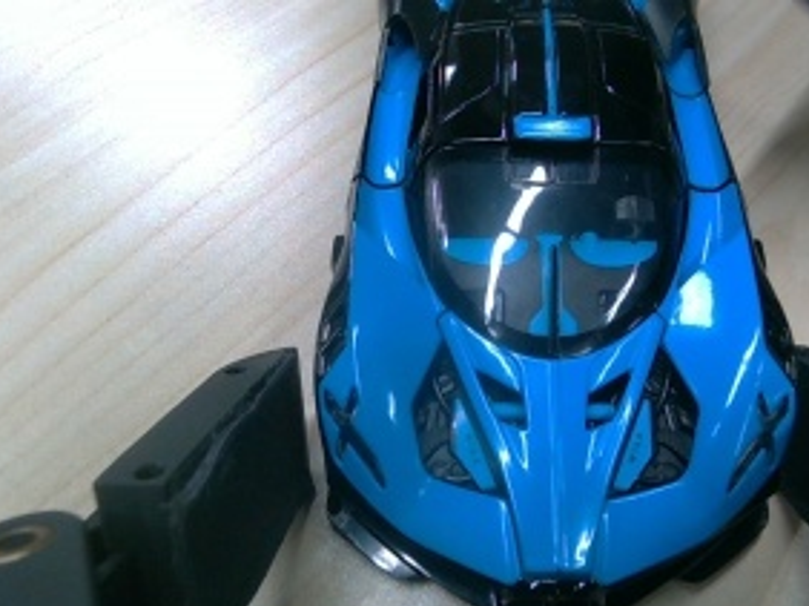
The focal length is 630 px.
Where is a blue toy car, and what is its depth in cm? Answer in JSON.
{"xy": [555, 366], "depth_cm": 7.7}
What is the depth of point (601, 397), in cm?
7.7
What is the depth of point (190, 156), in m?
0.138
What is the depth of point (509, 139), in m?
0.086
